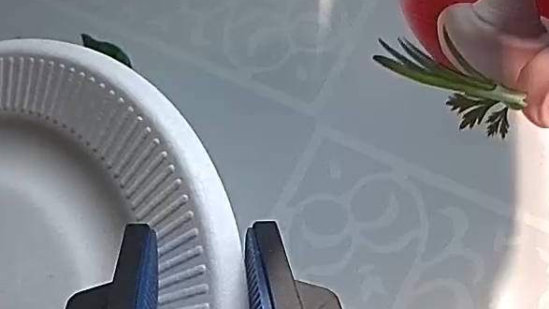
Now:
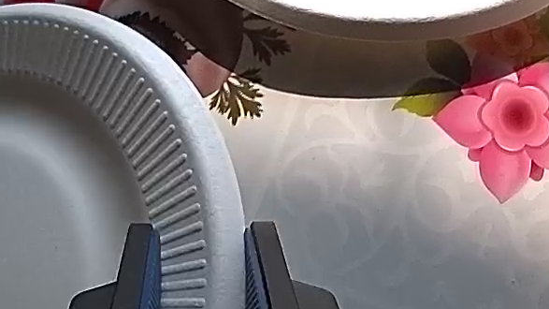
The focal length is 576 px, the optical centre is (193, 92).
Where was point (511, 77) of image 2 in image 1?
out of view
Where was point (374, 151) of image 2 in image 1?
out of view
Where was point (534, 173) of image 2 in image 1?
out of view
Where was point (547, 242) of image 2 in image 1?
out of view
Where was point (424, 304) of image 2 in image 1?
out of view
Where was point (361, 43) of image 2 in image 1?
out of view
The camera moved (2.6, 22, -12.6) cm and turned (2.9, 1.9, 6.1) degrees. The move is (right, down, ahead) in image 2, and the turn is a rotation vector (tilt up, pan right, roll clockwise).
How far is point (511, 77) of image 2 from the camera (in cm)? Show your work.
Match in image 1: out of view, so can't triangulate
Estimated depth ≈ 13.9 cm
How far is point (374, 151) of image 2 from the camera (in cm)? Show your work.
Match in image 1: out of view, so can't triangulate
Estimated depth ≈ 14.4 cm
